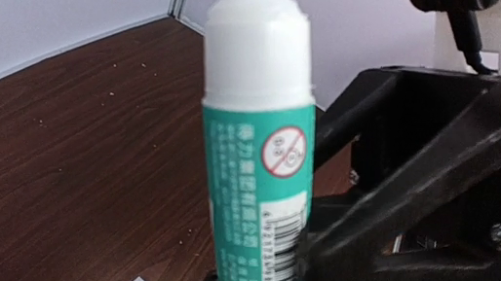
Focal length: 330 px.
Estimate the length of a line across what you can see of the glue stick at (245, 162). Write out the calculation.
True span ≈ 2.0 cm
Edges: (207, 162), (312, 162)
Span in the image = 312 - 207 = 105 px
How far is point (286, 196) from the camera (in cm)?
6.1
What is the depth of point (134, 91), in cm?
55.5
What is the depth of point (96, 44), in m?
0.620
